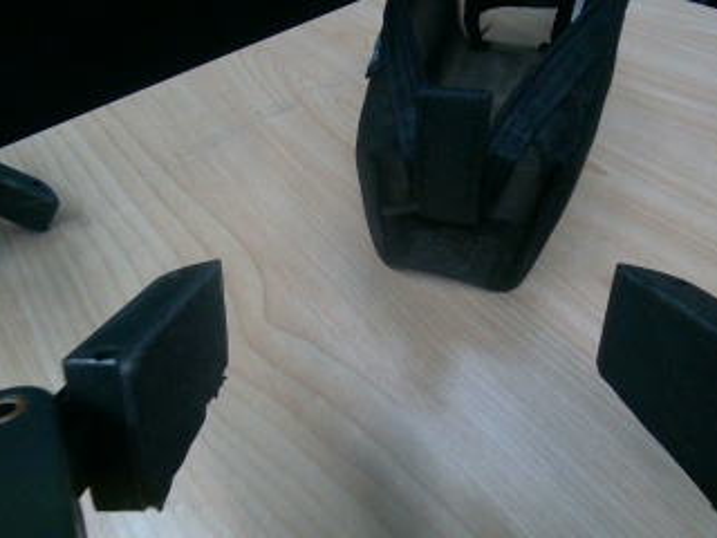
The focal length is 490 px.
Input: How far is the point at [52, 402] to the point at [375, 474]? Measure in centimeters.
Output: 10.3 centimeters
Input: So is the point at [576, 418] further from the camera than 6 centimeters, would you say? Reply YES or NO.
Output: YES
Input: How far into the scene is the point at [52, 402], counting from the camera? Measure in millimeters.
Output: 61 millimeters
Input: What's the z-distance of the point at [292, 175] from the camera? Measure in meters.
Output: 0.237 meters
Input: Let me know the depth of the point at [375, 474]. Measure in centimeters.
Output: 14.4 centimeters
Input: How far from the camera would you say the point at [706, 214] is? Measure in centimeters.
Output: 20.1 centimeters
